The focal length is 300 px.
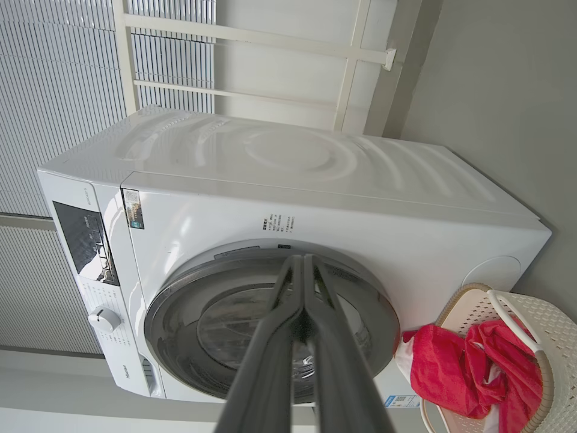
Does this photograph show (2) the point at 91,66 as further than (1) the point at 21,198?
No

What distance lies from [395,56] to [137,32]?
94.8 cm

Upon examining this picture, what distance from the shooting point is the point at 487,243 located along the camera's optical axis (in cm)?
46.0

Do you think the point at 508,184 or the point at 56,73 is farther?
the point at 56,73

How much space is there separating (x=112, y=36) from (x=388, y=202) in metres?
1.21

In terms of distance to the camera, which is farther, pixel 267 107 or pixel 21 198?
pixel 21 198

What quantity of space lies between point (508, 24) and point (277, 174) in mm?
614

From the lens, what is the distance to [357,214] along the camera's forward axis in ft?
1.44

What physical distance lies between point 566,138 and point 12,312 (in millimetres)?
2643

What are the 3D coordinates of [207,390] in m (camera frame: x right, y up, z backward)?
(-0.178, -0.383, -0.642)

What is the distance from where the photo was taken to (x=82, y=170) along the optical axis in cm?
44.1

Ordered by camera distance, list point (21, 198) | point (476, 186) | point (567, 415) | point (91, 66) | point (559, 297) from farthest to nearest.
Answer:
point (21, 198) > point (91, 66) > point (476, 186) > point (559, 297) > point (567, 415)

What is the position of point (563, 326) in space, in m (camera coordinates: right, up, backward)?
(0.382, -0.154, -0.387)

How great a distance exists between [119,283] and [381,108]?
105.4 centimetres

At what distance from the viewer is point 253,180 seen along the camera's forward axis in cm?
47.1

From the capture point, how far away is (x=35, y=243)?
1.52 meters

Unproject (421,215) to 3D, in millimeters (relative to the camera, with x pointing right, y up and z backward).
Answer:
(202, 1, -443)

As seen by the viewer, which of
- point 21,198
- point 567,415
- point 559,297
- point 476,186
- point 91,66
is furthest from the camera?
point 21,198

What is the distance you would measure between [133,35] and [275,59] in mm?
530

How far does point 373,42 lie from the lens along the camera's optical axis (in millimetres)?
1115

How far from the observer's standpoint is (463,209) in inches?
18.59

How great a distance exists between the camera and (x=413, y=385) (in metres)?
0.57

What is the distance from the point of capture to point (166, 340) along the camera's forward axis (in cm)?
54.1
